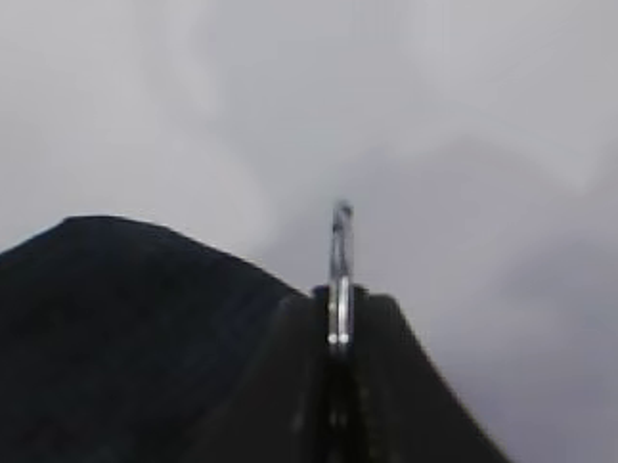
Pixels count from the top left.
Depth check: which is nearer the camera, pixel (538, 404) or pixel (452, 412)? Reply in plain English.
Should be pixel (452, 412).
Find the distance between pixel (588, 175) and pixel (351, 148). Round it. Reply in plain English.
9 cm or so.
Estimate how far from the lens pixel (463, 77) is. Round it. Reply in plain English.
Pixel (463, 77) sits about 39 cm away.
